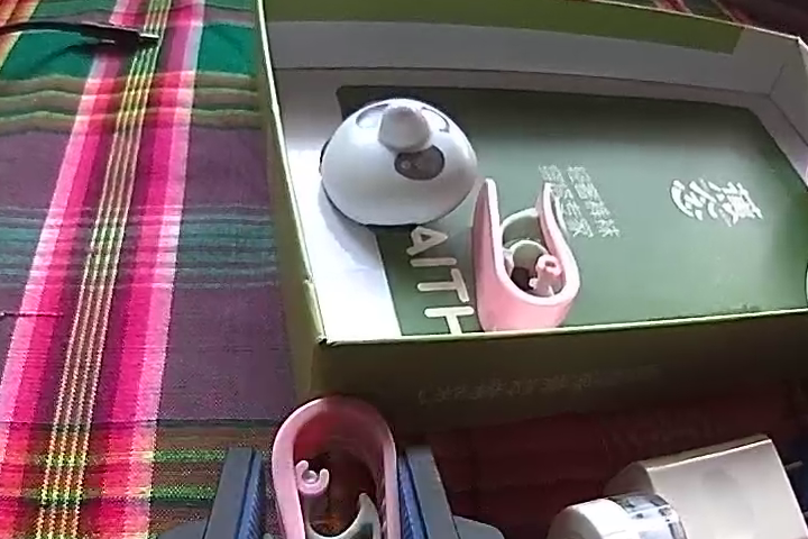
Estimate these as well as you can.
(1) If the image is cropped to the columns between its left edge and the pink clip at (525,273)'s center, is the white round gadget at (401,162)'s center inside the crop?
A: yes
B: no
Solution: A
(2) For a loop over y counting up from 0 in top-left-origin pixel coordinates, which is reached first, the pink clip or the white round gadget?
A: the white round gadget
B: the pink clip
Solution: A
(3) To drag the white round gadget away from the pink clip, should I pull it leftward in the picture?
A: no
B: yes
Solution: B
